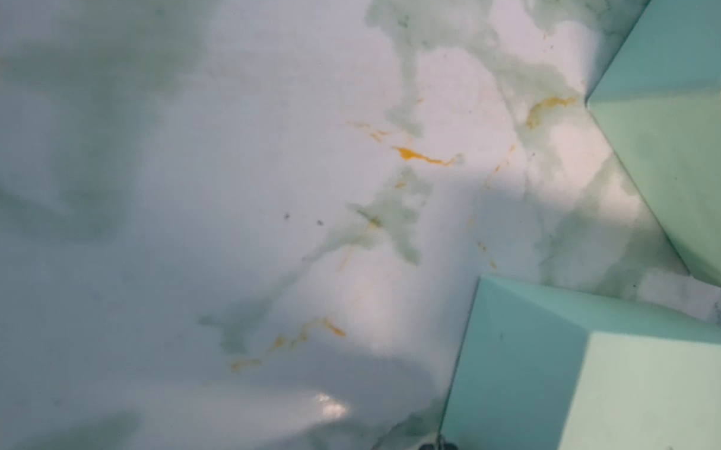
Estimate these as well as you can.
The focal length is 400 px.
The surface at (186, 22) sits 0.074 m from the camera.
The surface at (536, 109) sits 0.100 m from the camera.
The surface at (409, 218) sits 0.092 m from the camera.
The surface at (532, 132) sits 0.101 m from the camera.
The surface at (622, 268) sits 0.122 m from the camera.
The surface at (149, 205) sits 0.076 m from the camera.
